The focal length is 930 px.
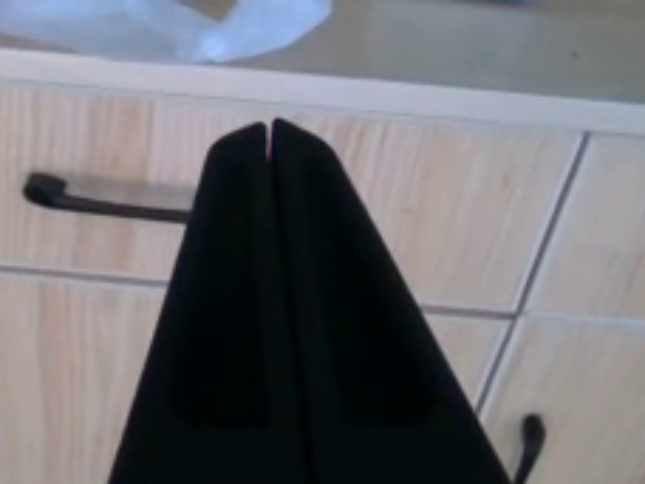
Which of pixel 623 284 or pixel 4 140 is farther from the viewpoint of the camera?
pixel 623 284

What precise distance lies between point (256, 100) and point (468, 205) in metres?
0.135

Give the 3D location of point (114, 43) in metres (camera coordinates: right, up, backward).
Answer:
(-0.094, 0.091, -0.426)

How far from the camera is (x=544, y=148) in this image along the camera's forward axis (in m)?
0.502

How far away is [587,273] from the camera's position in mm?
559

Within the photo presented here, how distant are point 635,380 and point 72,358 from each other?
0.355 metres

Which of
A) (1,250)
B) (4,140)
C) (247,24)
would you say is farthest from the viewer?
(1,250)

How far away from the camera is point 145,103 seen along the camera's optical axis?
472 mm

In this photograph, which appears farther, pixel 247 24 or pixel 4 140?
pixel 4 140

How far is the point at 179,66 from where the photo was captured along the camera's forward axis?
45.2 cm

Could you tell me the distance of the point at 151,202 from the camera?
1.680 ft

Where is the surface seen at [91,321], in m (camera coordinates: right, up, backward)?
(-0.139, -0.051, -0.570)

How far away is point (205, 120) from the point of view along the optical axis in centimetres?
48.2

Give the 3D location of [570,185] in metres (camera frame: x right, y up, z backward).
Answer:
(0.134, 0.029, -0.519)

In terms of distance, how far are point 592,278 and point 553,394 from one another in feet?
0.322

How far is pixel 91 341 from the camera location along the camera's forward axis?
58.1cm

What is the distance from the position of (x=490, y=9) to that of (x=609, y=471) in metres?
0.331

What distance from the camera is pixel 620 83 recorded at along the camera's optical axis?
1.647 ft

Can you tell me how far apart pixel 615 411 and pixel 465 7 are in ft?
0.920

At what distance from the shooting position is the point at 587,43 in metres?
0.533

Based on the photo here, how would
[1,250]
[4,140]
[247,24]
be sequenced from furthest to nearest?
[1,250] > [4,140] > [247,24]

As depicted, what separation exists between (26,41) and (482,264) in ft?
0.925
